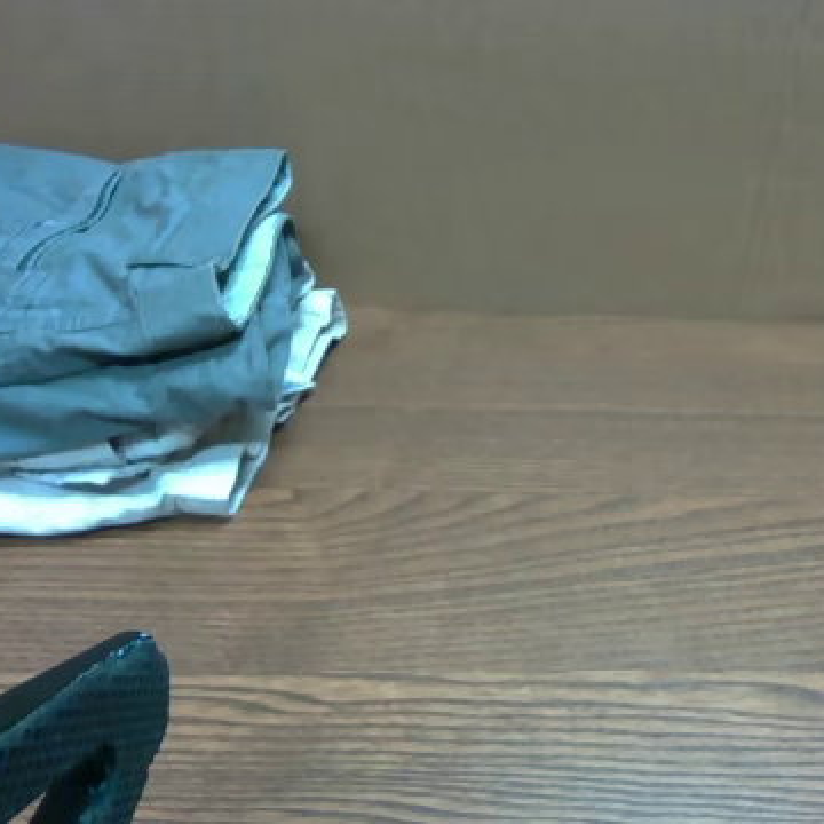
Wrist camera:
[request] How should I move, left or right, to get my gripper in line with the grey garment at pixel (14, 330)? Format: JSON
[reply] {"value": "left"}
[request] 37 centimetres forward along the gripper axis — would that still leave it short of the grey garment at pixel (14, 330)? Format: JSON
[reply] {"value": false}
